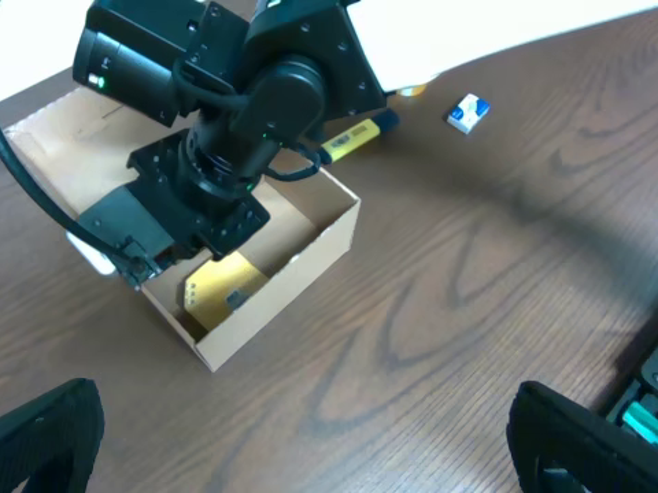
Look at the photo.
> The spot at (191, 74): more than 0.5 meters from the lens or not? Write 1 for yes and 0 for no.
0
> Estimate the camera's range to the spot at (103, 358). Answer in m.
around 0.416 meters
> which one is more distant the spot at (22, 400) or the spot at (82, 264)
the spot at (82, 264)
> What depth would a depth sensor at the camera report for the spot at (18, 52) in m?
around 0.536 meters
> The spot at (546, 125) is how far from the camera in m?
around 0.594 meters
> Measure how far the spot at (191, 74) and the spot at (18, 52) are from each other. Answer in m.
around 0.475 meters
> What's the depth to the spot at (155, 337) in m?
around 0.429 meters
